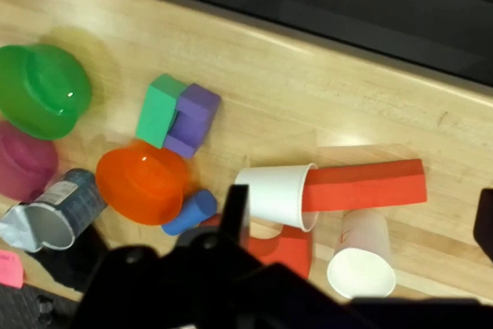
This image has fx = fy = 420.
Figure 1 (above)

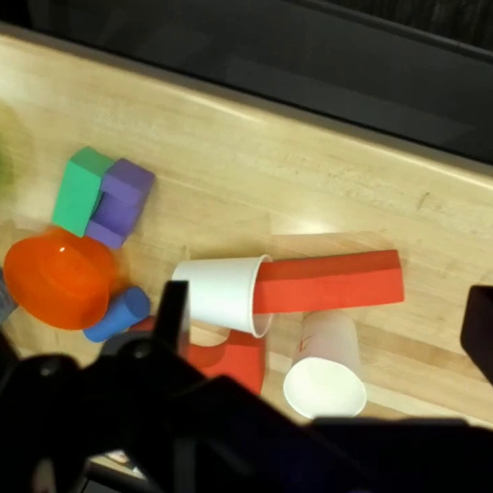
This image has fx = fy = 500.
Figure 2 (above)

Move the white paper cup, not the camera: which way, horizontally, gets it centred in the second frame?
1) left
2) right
1

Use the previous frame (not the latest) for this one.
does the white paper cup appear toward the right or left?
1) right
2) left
1

